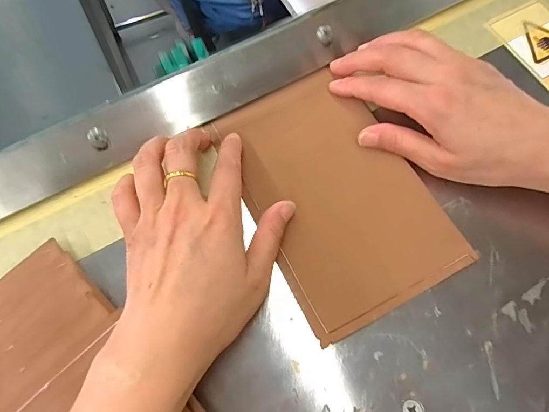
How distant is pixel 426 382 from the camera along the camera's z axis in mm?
237

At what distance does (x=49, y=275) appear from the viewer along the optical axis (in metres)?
0.253

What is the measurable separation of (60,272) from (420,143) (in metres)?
0.246

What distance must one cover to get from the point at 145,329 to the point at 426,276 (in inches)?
6.78

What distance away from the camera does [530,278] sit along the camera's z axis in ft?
0.845

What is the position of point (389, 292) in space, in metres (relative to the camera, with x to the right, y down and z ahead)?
(0.073, 0.055, 0.256)

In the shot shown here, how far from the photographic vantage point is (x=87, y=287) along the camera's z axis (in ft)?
0.800

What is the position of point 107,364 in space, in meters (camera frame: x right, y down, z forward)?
(-0.081, 0.077, 0.195)

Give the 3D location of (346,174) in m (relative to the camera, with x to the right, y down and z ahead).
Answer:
(0.050, -0.022, 0.279)

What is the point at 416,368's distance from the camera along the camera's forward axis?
240 mm

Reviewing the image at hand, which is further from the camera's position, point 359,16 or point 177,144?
point 359,16

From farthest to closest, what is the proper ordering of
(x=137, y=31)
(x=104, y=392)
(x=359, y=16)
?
1. (x=137, y=31)
2. (x=359, y=16)
3. (x=104, y=392)

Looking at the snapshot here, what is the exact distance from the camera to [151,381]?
0.616 feet

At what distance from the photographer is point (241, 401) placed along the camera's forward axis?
0.235 meters

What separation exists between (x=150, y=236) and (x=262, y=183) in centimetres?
8.9

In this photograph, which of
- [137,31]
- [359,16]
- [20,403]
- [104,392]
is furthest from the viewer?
[137,31]

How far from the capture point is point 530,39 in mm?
327

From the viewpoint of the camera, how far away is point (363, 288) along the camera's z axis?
0.848 ft

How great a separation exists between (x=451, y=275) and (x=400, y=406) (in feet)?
0.281

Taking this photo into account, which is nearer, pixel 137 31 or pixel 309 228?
pixel 309 228

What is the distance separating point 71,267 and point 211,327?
109mm

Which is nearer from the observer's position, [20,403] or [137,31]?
[20,403]

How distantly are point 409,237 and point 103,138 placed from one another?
218 millimetres
